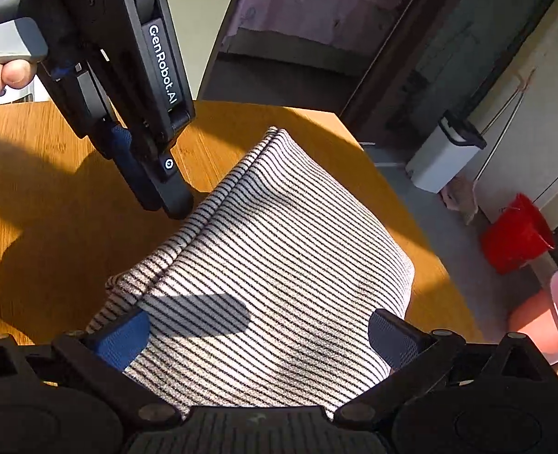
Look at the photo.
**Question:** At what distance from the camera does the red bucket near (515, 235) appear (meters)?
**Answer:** 1.356

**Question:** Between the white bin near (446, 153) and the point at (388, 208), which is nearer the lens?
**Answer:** point at (388, 208)

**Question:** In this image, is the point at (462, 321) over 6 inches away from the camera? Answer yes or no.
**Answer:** Yes.

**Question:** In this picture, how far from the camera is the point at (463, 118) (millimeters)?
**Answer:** 1425

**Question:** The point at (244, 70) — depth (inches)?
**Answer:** 59.2

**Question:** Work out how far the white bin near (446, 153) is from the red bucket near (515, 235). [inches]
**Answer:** 20.4

